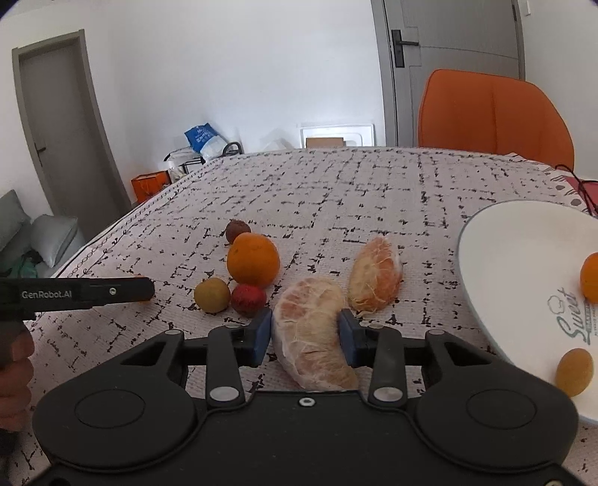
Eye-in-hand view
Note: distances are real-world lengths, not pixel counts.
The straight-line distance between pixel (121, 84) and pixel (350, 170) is 261.1 cm.
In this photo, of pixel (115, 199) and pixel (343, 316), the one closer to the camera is pixel (343, 316).
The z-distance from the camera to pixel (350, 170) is 37.6 cm.
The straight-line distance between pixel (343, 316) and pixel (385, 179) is 25.9 cm.
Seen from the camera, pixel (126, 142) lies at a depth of 214.0 cm.
